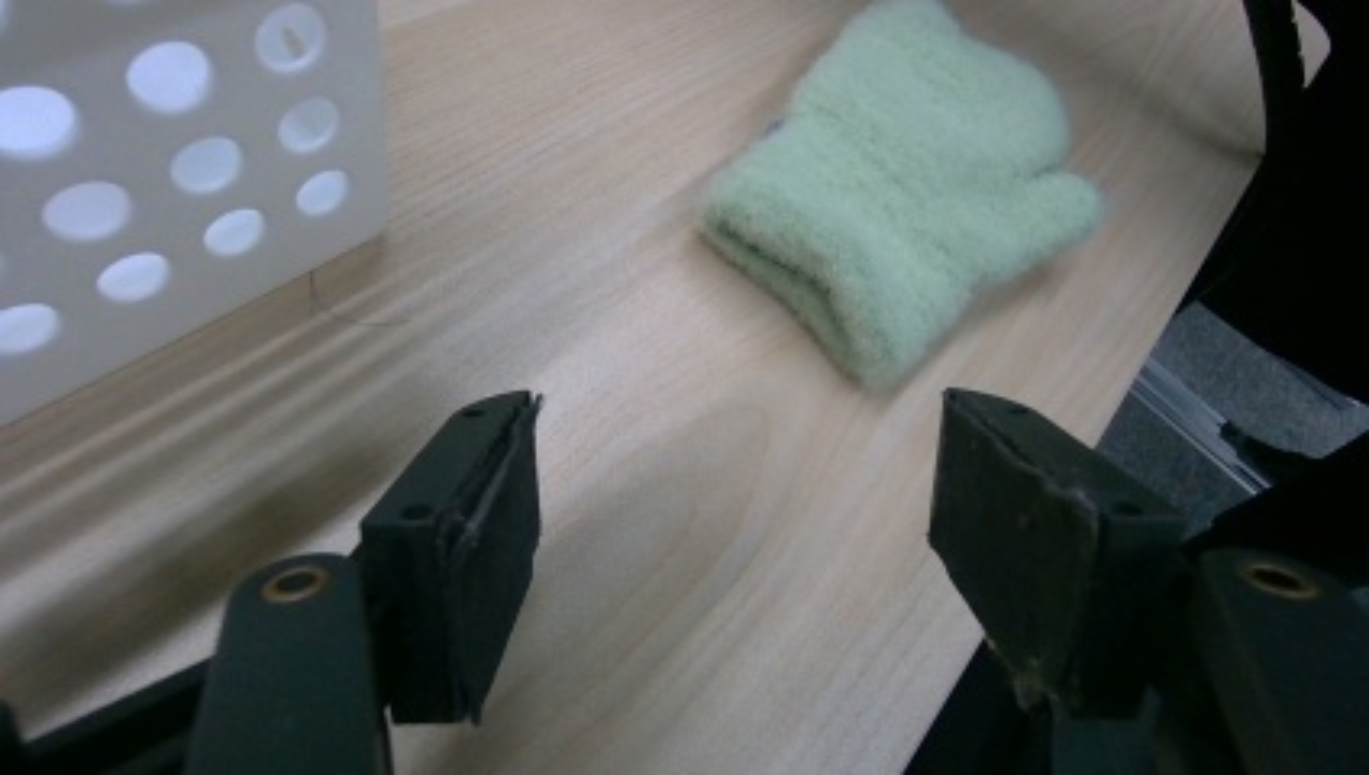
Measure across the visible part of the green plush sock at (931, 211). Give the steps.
True span ≈ 7.1 cm
Edges: (799, 87), (1003, 280)
Apparent span = √((1003 − 799)² + (280 − 87)²) = 281 px
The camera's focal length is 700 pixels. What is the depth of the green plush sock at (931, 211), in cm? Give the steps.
Depth = focal length × true span ÷ apparent span = 700 × 7.1 ÷ 281 = 17.7 cm
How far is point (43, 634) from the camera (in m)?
0.097
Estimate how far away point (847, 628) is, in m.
0.132
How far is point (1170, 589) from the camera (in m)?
0.066
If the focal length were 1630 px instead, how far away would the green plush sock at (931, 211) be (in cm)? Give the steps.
Depth = focal length × true span ÷ apparent span = 1630 × 7.1 ÷ 281 = 41.2 cm
